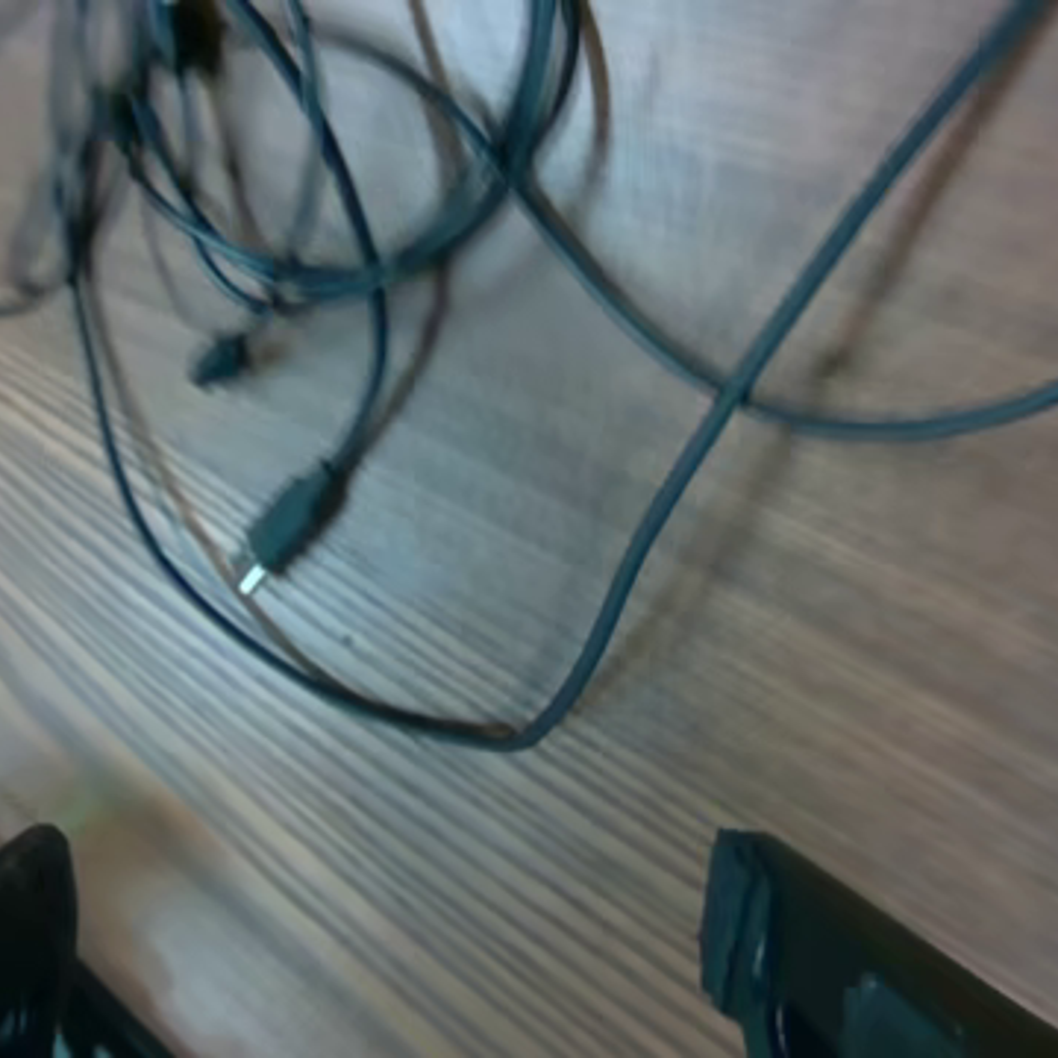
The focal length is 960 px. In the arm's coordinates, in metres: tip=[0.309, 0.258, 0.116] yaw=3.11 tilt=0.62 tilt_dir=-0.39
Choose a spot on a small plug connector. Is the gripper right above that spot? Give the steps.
Small plug connector: pixel (307, 504)
Where the gripper would land: (744, 583)
Gap right in the image ≈ -0.113 m
Gap up in the image ≈ 0.005 m
Image right, in the arm's axes = (cos(yaw), sin(yaw)) = (cos(3.11), sin(3.11)) = (-1.000, 0.032)
Image up, in the arm's axes = (-sin(yaw), cos(yaw)) = (-0.032, -1.000)
Move = gap right × image right + gap up × image up = -0.113 × (-1.000, 0.032) + 0.005 × (-0.032, -1.000) = (0.113, -0.009) m
Goal = tip + move = (0.309, 0.258) + (0.113, -0.009) = (0.422, 0.249) m
Length of the move = √(0.113² + (-0.009)²) = 0.113 m
Lined up (within 0.02 m)? 0.113 ≥ 0.02, so no
